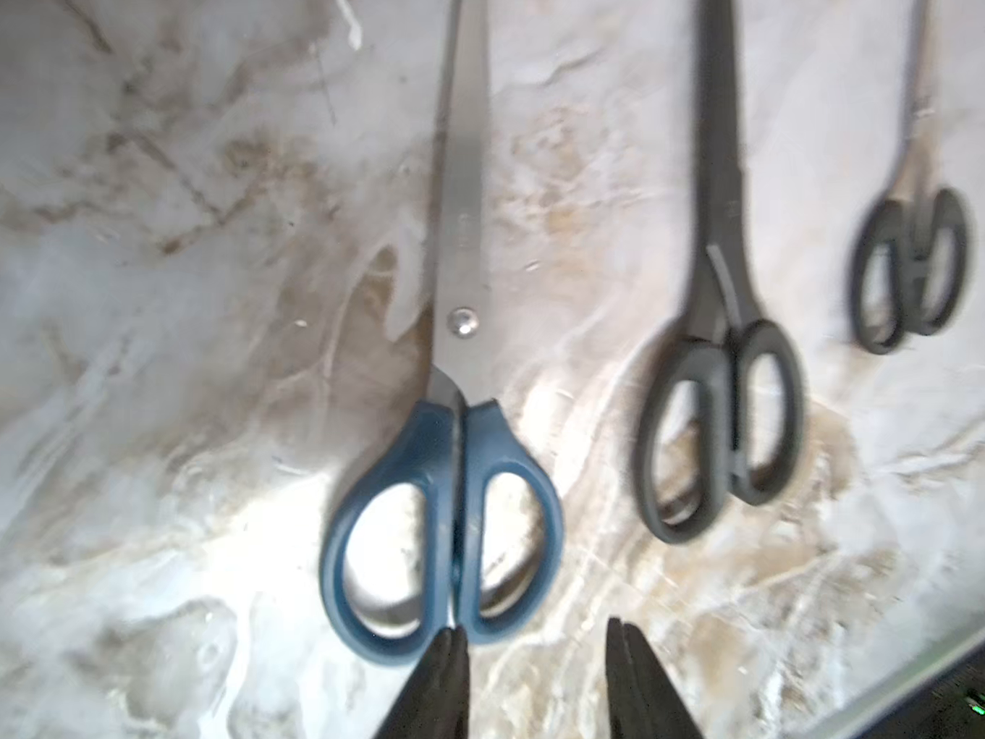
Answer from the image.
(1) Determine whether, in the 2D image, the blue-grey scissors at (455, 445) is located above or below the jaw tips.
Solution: Above
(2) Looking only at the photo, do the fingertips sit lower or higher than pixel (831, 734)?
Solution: Higher
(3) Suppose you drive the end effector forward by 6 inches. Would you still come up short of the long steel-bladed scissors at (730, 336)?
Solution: No
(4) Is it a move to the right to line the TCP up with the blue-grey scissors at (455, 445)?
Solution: No
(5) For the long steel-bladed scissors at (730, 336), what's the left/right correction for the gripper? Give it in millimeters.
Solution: Right: 57 millimeters
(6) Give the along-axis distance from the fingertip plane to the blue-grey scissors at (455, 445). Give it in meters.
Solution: 0.040 meters
